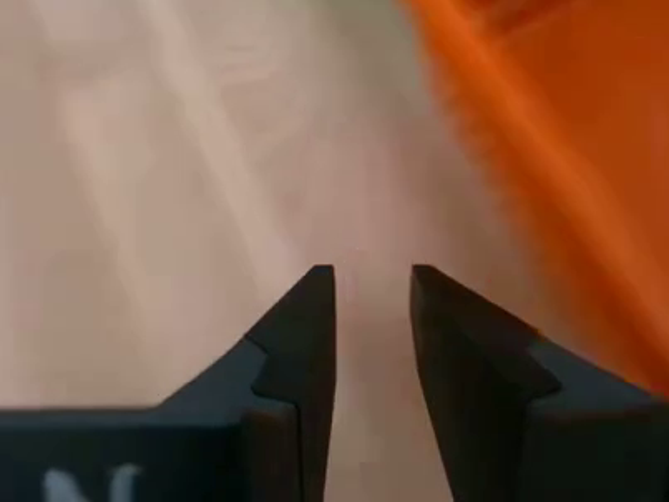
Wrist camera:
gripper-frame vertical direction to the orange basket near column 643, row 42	up
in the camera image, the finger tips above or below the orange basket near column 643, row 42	below
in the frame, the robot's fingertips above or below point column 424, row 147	below
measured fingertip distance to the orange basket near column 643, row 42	3.9 in
